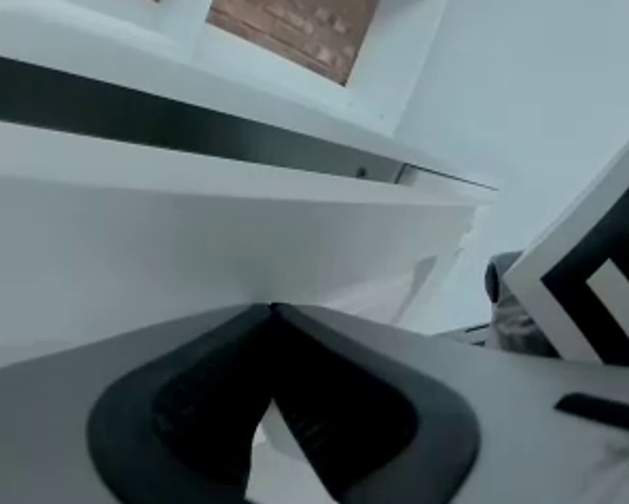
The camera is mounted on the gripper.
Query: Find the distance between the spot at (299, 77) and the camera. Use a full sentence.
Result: The spot at (299, 77) lies at roughly 85.0 cm from the camera.
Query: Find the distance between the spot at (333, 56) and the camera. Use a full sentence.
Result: The spot at (333, 56) lies at roughly 99.0 cm from the camera.
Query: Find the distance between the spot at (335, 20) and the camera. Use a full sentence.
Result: The spot at (335, 20) lies at roughly 89.7 cm from the camera.
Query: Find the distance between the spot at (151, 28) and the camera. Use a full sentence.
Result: The spot at (151, 28) lies at roughly 47.7 cm from the camera.
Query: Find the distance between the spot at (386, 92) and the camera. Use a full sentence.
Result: The spot at (386, 92) lies at roughly 95.1 cm from the camera.
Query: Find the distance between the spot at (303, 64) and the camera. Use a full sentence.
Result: The spot at (303, 64) lies at roughly 93.1 cm from the camera.
